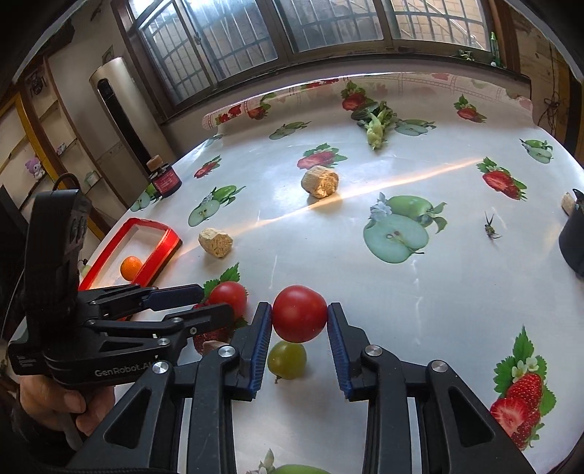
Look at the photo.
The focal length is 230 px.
Which has the larger distance to the camera, point column 262, row 205 or point column 245, row 376?
A. point column 262, row 205 B. point column 245, row 376
A
Distance of point column 180, row 374 from the lens?
A. 6.7cm B. 11.5cm
A
Which sits closer to the camera, point column 171, row 220 or point column 214, row 242, in this frame?
A. point column 171, row 220 B. point column 214, row 242
B
Compare the depth of point column 207, row 230 and point column 119, row 352. Which is farther?
A. point column 119, row 352 B. point column 207, row 230
B
